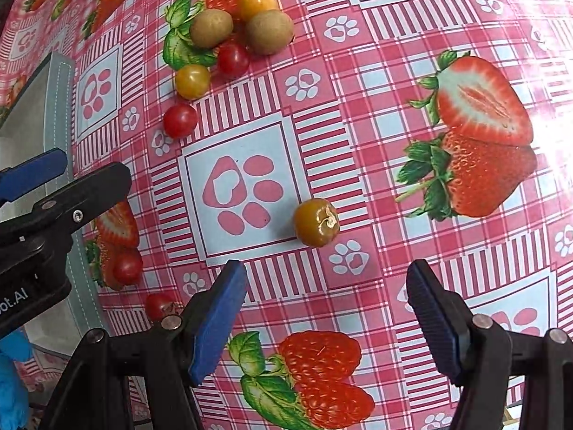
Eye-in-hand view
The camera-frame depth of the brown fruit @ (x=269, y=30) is 5.0 in.
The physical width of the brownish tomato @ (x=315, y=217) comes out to 0.8 in.
